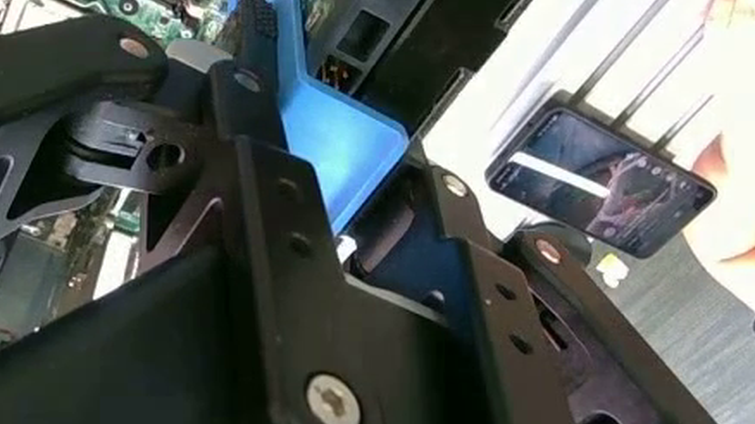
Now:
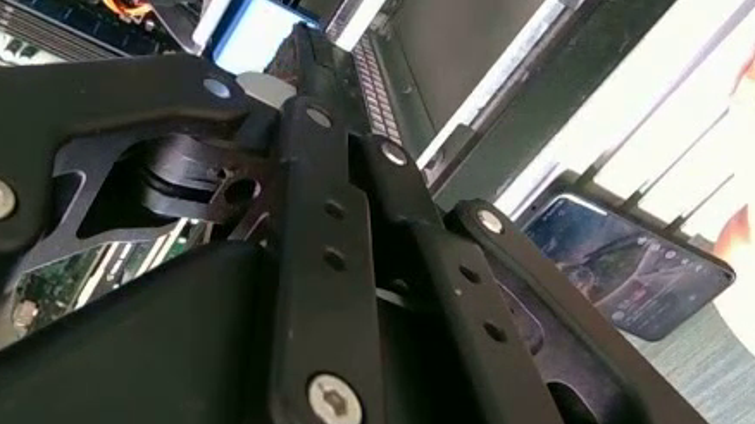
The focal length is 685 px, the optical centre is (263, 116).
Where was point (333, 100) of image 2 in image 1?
moved
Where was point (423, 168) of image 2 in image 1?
hidden
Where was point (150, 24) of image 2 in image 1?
out of view
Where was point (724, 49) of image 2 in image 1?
out of view
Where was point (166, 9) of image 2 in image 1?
out of view
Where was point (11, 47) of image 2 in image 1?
out of view
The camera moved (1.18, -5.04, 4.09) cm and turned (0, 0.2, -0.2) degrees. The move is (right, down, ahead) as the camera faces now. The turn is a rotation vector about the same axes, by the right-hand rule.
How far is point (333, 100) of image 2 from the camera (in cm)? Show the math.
Match in image 1: it moved, so can't triangulate
Depth by eye ~ 13.5 cm
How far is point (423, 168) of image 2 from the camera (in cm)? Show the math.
Match in image 1: hidden, so can't triangulate
Depth by eye ~ 21.3 cm
